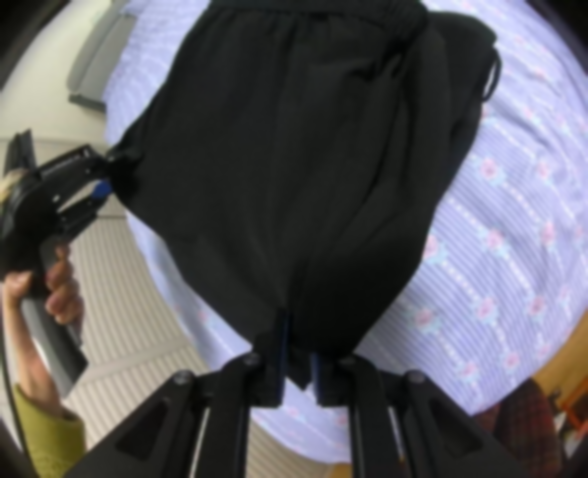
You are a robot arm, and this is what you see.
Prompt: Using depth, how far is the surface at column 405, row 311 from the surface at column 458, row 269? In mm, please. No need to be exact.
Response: ~59mm

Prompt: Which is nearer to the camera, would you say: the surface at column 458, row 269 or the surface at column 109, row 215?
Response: the surface at column 458, row 269

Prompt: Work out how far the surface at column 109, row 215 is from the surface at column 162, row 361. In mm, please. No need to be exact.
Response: ~868mm

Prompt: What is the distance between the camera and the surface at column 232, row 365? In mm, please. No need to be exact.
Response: ~73mm

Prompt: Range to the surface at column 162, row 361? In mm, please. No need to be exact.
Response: ~676mm

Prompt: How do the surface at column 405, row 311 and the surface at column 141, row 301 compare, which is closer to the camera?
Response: the surface at column 405, row 311

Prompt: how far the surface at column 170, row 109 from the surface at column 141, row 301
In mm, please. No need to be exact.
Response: ~911mm

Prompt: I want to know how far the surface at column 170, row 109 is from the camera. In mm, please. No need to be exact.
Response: ~165mm

